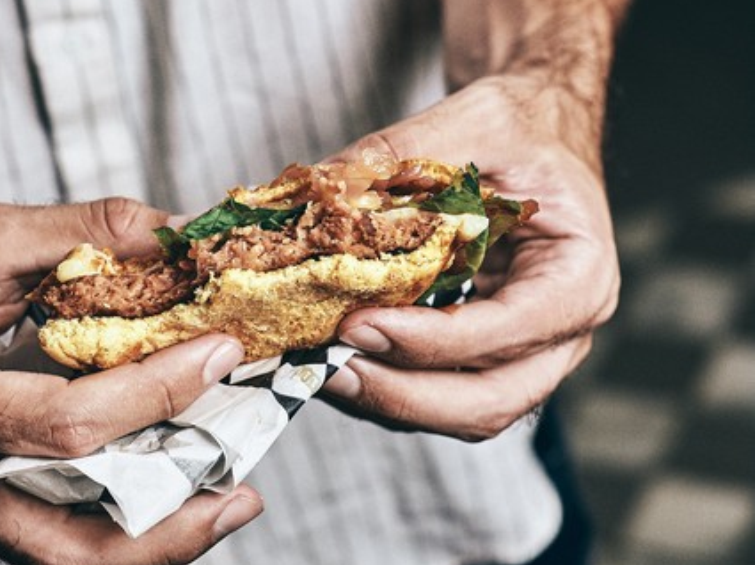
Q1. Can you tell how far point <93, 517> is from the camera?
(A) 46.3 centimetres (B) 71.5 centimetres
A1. (A) 46.3 centimetres

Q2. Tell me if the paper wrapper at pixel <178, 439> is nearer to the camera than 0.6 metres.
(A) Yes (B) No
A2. (A) Yes

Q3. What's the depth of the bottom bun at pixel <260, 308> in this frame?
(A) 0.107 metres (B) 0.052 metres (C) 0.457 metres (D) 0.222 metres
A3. (C) 0.457 metres

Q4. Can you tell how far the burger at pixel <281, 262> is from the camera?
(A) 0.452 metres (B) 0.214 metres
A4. (A) 0.452 metres

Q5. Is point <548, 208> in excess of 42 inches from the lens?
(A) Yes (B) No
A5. (B) No

